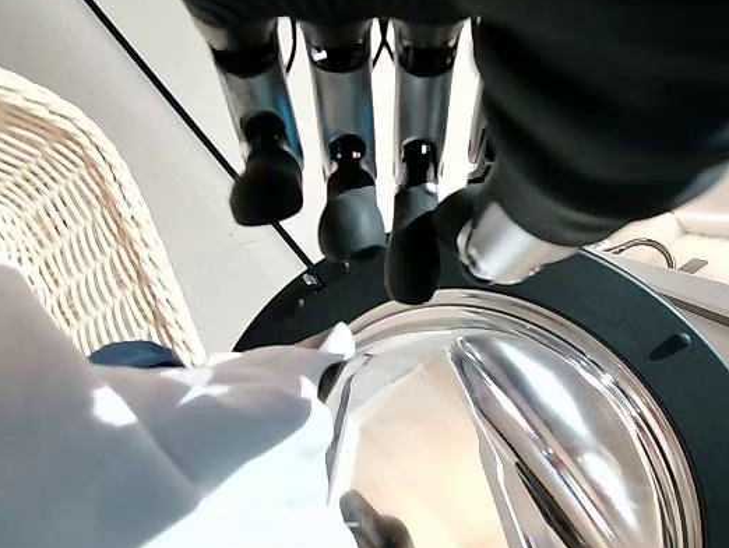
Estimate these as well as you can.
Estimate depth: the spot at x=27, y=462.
The range from the camera to the spot at x=27, y=462 is 7.1 centimetres.
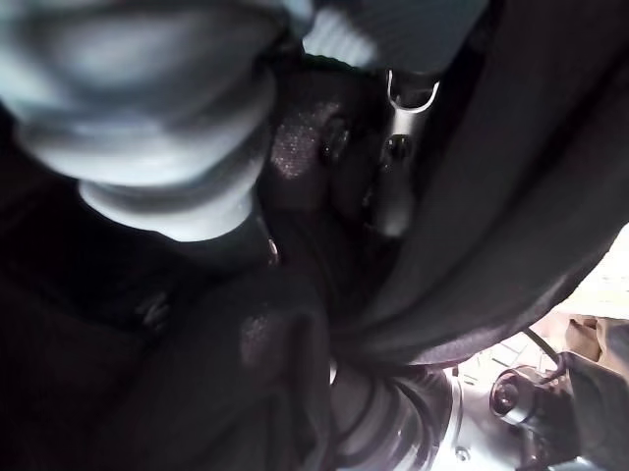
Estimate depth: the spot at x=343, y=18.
The range from the camera to the spot at x=343, y=18 is 6.7 centimetres.
